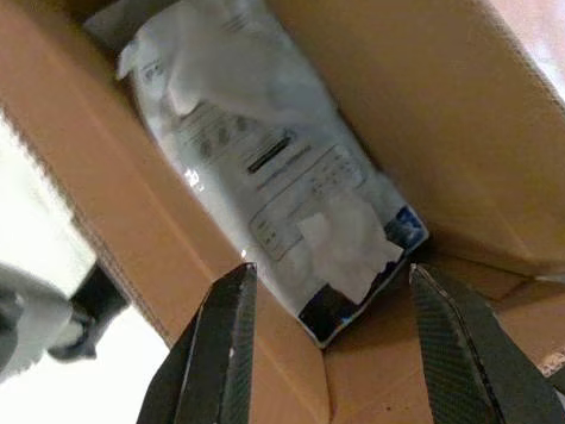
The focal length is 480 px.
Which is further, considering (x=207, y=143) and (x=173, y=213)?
(x=207, y=143)

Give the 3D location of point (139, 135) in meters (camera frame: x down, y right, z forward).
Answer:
(-0.056, -0.105, 0.358)

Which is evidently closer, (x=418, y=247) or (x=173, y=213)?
(x=173, y=213)

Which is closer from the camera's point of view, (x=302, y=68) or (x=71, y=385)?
(x=302, y=68)

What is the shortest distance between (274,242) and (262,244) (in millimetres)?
10

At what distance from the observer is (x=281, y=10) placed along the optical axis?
41.1 centimetres

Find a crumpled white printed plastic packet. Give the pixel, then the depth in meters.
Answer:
(259,162), 0.413 meters

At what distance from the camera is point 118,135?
31.1 centimetres

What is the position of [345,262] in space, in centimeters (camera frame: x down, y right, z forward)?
(4.3, 5.4, 41.0)

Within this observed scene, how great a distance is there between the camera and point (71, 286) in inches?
24.03

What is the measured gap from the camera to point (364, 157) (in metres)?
0.437

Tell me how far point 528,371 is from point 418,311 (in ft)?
0.113

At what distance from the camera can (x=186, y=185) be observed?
1.253 feet

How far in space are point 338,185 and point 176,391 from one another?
0.362 meters

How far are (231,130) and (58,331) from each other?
228 mm

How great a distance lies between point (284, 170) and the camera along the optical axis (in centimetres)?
41.7

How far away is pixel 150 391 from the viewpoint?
0.075m

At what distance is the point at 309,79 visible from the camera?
0.432 metres
